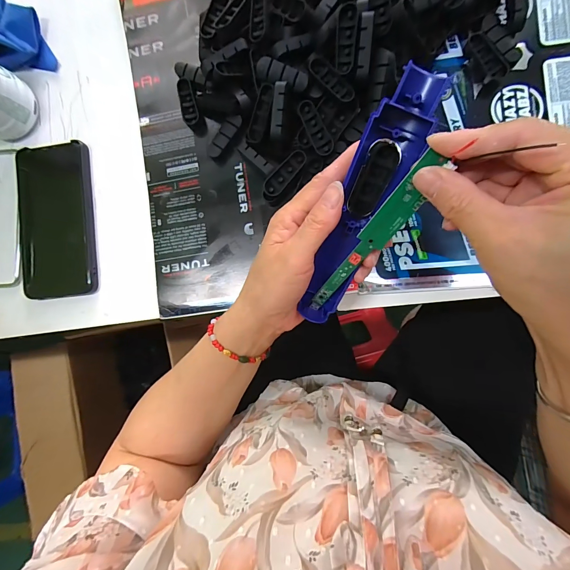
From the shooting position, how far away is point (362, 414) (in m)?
0.290

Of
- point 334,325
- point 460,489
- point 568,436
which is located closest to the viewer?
point 460,489

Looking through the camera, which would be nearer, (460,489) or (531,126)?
(531,126)

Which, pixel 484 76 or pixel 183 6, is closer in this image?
pixel 484 76

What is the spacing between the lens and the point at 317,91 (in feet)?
0.919

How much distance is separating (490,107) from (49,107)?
44.5 centimetres

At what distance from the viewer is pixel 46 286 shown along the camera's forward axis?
1.256ft

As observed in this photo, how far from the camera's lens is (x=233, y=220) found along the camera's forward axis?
308 millimetres

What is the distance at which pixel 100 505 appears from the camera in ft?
0.751

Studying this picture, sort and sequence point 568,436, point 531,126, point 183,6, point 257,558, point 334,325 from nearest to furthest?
point 531,126 → point 257,558 → point 568,436 → point 183,6 → point 334,325

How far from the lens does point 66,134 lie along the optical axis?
337 millimetres

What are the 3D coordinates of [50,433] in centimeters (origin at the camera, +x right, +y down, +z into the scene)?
(-59.4, 37.7, 79.8)

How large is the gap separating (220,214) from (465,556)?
0.990ft

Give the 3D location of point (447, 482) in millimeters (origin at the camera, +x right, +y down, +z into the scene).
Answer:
(99, 121, 192)

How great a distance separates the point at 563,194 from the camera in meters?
0.142

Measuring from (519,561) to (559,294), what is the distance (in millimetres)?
139

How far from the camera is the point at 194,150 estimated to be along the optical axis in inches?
12.55

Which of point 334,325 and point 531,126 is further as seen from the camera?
point 334,325

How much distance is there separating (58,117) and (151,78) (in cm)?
11.2

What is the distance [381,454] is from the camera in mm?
215

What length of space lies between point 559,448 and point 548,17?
0.365 metres

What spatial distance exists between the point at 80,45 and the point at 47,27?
0.042 metres

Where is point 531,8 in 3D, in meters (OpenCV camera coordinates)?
(0.224, -0.251, 0.286)
